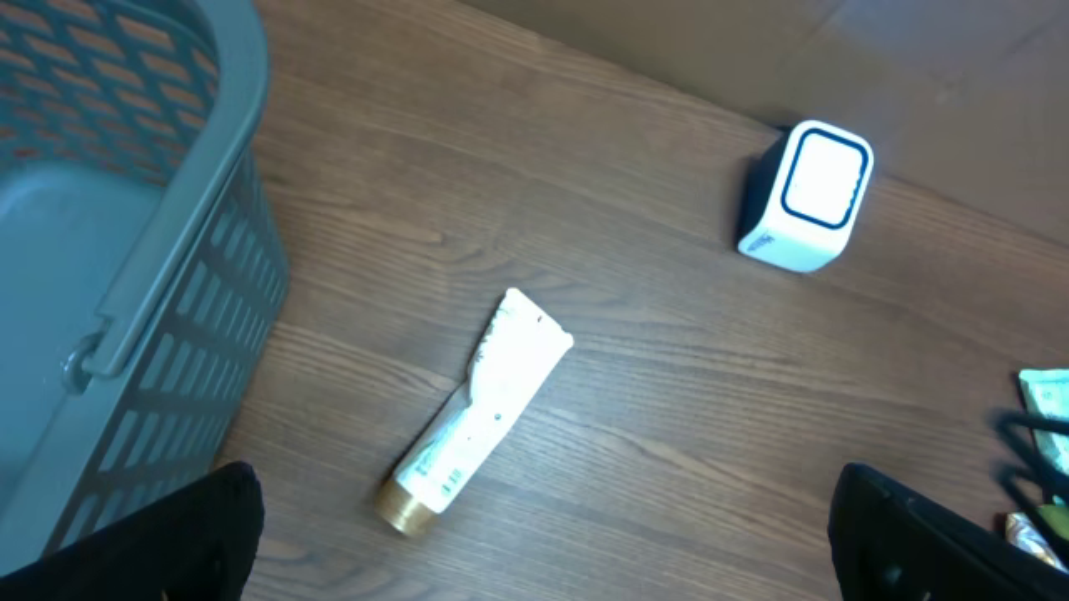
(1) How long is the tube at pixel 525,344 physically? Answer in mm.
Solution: 208 mm
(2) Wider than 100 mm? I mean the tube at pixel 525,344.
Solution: No
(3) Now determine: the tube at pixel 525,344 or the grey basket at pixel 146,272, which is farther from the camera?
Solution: The tube
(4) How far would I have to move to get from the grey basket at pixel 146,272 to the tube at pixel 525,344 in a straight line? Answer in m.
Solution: 0.303 m
